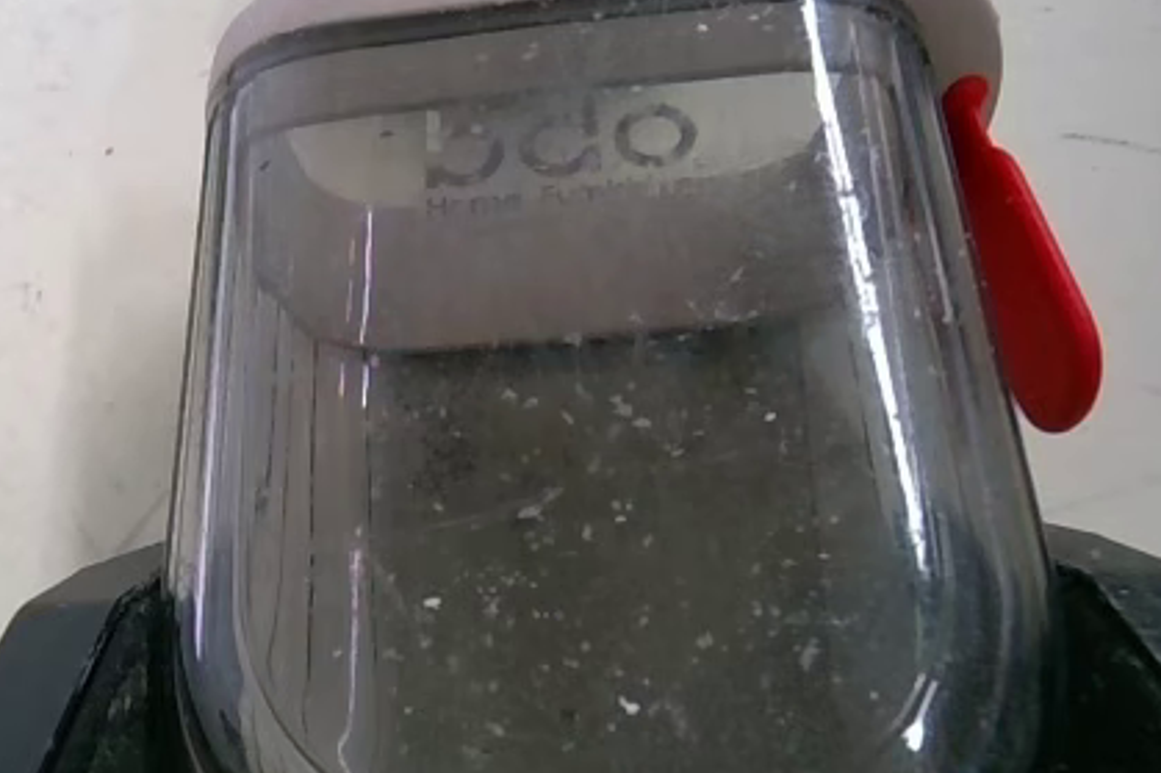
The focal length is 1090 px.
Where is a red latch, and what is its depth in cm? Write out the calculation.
Position in the image: (1040, 317)
Edges: (979, 79), (1070, 428)
Apparent span = sqrt((1070 - 979)**2 + (428 - 79)**2) = 361 px
Real span ~ 3.4 cm
Depth = focal length * real span / apparent span = 1090 * 3.4 / 361 = 10.3 cm
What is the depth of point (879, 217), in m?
0.086
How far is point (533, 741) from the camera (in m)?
0.075
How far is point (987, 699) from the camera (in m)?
0.073
